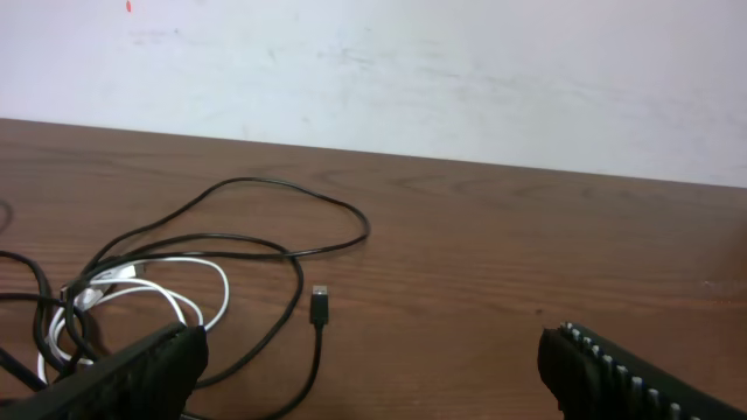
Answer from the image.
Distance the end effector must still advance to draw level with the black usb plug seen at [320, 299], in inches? 7.5 in
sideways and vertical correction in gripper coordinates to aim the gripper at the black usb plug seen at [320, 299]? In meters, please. left by 0.048 m; down by 0.141 m
